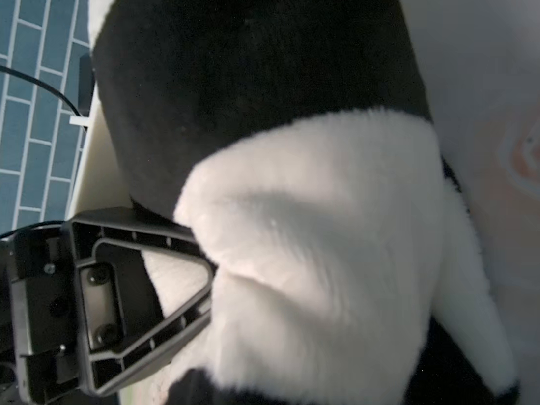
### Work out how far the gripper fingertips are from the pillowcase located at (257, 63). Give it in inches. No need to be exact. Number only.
3

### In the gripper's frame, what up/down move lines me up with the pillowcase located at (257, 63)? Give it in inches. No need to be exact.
3 up

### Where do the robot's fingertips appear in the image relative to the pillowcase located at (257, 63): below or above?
below

